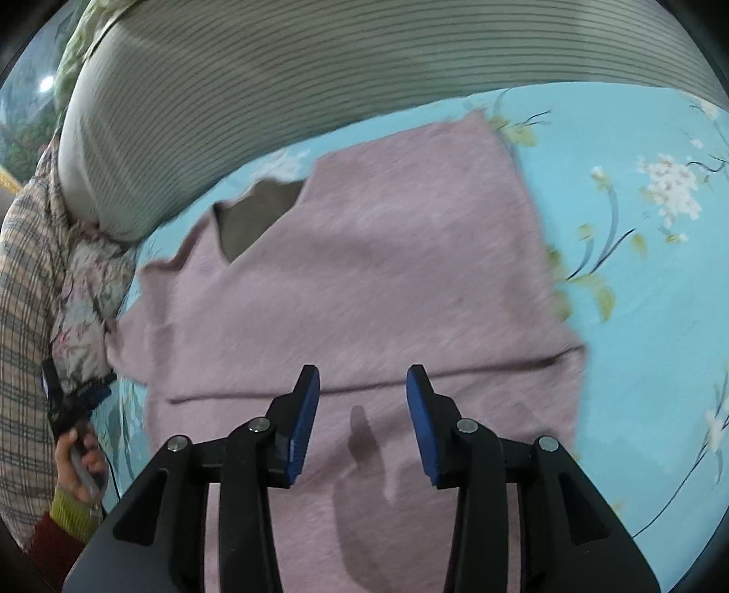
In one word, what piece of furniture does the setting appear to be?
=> Bed
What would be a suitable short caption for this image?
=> A gripper reaches toward a mauve garment on a floral sheet.
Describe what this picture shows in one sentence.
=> A pinkish-mauve garment lies partly folded on a turquoise floral sheet beside a striped pillow, with two black gripper fingers in the foreground and a hand holding a dark device at the left.
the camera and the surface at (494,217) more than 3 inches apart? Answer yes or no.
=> Yes
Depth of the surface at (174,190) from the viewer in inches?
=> 14.2 inches
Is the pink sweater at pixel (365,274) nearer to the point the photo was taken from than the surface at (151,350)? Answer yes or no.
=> Yes
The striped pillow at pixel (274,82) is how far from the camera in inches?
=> 8.6 inches
